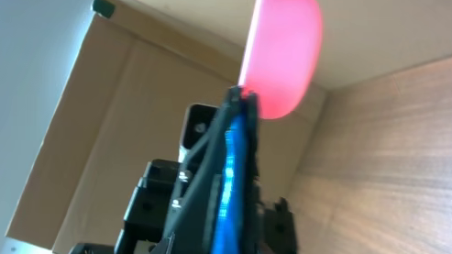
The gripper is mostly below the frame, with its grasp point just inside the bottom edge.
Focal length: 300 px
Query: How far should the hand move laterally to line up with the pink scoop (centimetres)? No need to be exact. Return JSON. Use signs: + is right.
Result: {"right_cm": 3}
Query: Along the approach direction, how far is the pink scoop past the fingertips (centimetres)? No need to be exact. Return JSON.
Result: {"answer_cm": 7}
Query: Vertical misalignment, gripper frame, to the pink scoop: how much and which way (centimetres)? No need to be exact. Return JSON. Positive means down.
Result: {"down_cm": -6}
